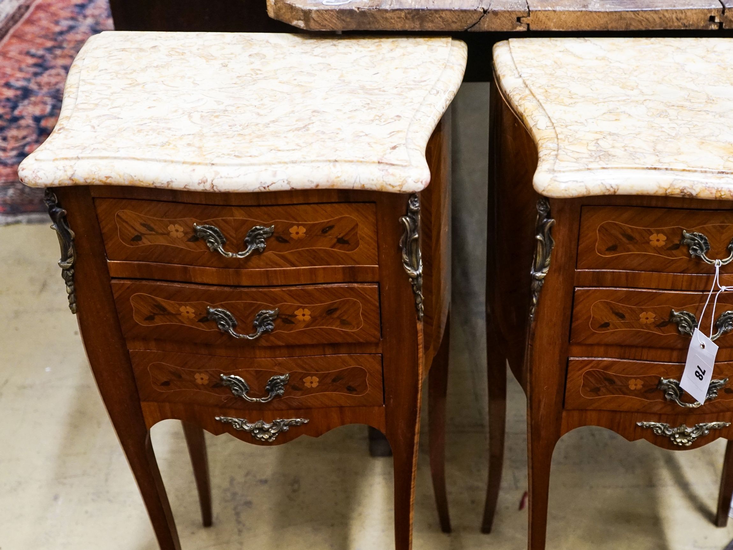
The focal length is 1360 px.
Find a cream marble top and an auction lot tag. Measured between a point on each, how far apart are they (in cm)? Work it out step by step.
Cream marble top: at (715, 118), depth ≈ 128.8 cm
Auction lot tag: at (699, 366), depth ≈ 128.4 cm
Difference in the image plane ≈ 23.6 cm
Depth difference = 128.8 − 128.4 = 0.4 cm
Total distance = √(difference in the image plane² + depth difference²) = √(23.6² + 0.4²) = 23.6 cm
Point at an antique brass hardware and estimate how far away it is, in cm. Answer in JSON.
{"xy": [683, 431], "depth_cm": 135.8}
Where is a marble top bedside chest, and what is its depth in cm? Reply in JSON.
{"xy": [259, 248], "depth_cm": 122.0}
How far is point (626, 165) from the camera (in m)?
1.192
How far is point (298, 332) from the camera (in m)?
1.276
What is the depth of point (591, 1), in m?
1.435
